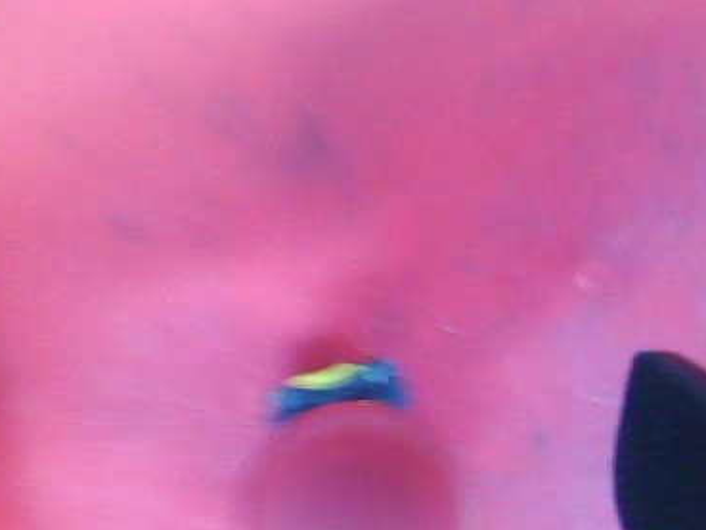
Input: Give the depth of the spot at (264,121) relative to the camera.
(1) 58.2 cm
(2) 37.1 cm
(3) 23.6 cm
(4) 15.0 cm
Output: 3
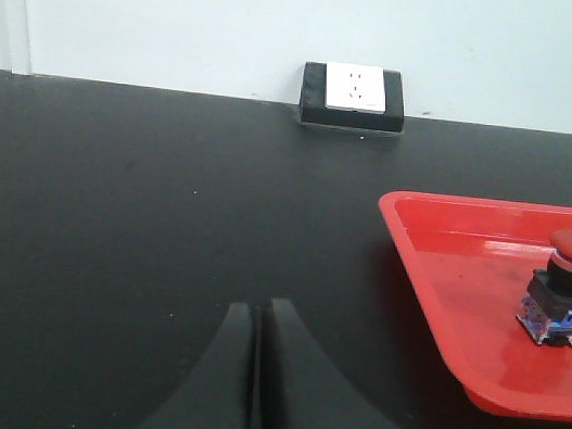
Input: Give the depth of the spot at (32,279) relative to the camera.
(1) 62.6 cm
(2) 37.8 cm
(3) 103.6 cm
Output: 2
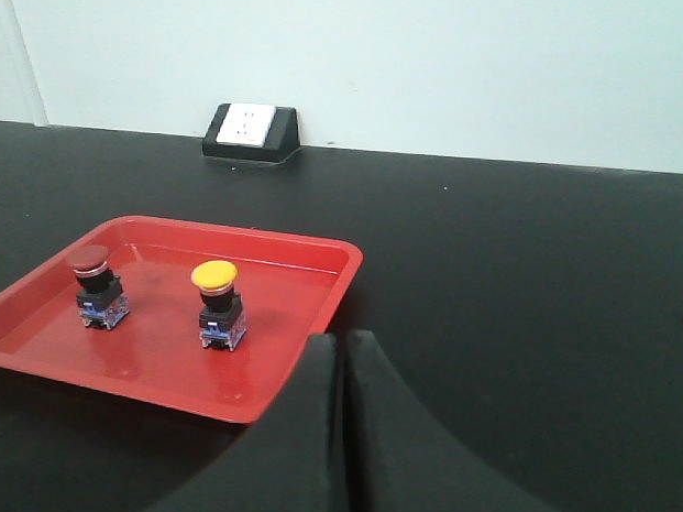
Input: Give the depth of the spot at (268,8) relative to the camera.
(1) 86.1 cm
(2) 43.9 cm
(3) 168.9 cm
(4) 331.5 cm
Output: 1
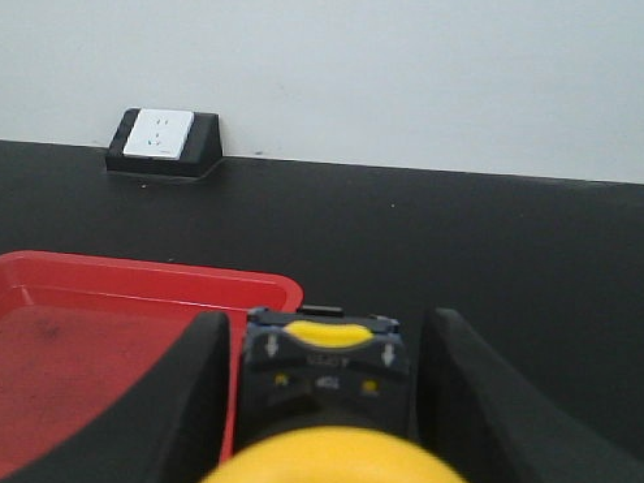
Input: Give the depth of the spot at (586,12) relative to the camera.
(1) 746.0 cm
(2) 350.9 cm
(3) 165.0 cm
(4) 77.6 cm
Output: 4
